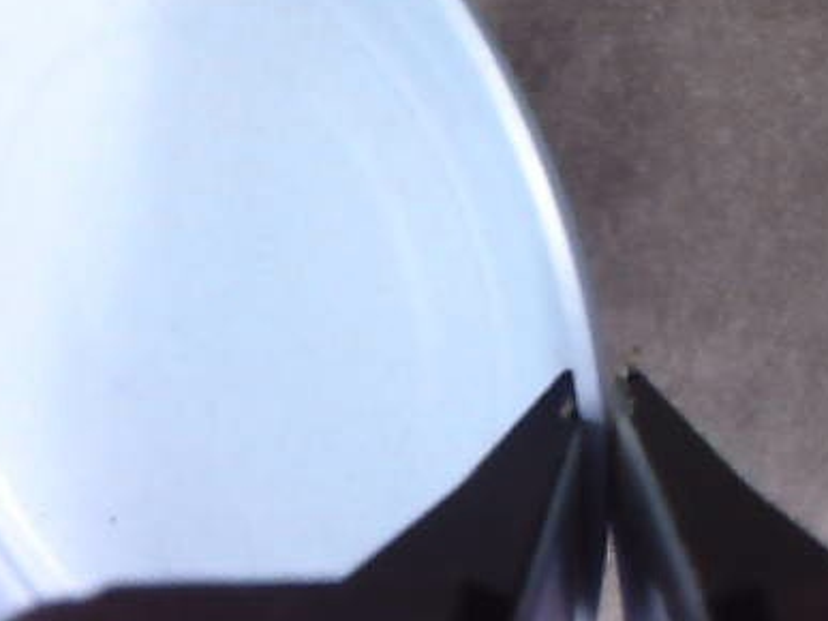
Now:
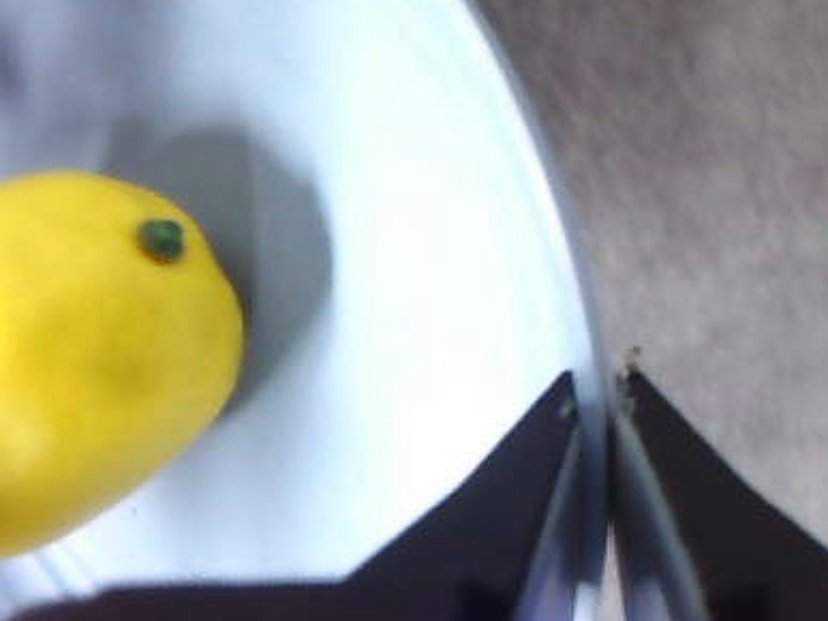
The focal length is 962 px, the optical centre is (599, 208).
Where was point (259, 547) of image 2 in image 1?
hidden
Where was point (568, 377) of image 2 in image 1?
on the gripper
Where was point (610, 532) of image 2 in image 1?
on the gripper
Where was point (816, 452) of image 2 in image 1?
hidden
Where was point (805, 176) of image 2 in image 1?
[701, 317]
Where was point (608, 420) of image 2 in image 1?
on the gripper
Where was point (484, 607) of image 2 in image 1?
on the gripper
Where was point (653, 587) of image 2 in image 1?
on the gripper
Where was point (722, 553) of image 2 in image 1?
on the gripper
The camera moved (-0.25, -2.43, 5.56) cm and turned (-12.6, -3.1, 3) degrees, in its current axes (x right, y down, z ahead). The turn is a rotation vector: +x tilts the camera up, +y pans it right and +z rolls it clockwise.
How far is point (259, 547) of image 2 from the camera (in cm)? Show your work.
Match in image 1: hidden, so can't triangulate
Depth ≈ 18.2 cm
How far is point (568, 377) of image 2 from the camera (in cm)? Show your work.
Match in image 1: it moves with the camera, so can't triangulate
Depth ≈ 12.4 cm
